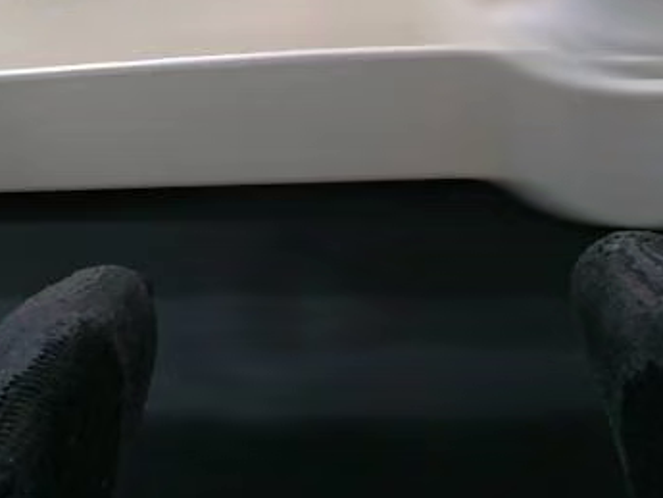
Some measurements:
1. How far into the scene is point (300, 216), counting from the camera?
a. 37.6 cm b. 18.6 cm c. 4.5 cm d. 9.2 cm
b
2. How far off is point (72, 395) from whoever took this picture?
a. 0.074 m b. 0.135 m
a
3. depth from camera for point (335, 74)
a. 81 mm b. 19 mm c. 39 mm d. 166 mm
d
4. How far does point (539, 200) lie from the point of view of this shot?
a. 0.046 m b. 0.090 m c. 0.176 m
c
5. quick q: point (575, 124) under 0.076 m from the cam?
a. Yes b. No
b
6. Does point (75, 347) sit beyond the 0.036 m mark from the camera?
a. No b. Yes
b
